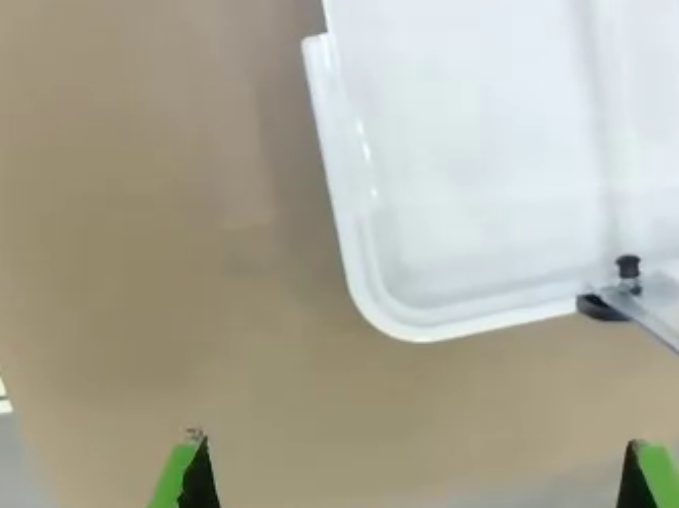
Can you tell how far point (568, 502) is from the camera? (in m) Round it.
1.39 m.
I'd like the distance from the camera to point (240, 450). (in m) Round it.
0.46 m.
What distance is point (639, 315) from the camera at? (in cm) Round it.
35 cm.
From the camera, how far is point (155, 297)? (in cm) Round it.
44 cm.
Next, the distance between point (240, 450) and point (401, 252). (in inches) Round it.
7 in.
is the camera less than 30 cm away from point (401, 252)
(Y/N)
N.
